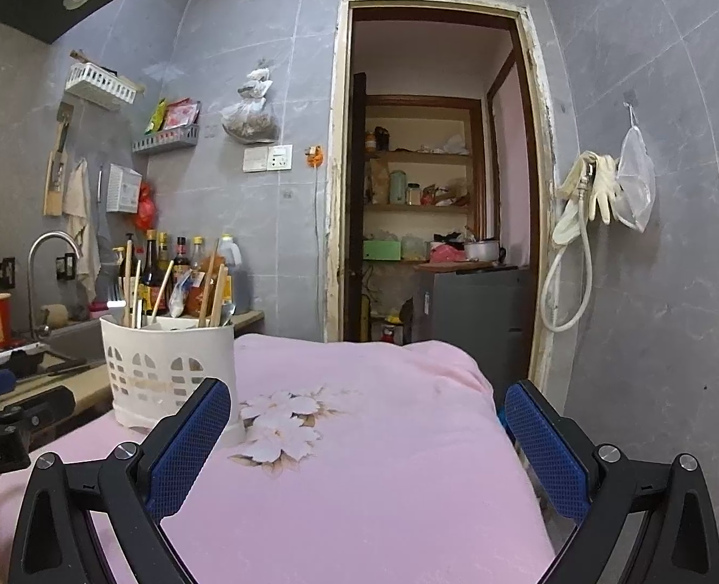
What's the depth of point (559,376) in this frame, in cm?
roughly 98 centimeters

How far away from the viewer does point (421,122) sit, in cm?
roughly 224 centimeters

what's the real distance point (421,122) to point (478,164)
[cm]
roughly 55 centimeters

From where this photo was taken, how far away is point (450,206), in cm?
roughly 224 centimeters

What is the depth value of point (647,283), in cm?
roughly 59 centimeters

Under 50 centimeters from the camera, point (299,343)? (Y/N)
N

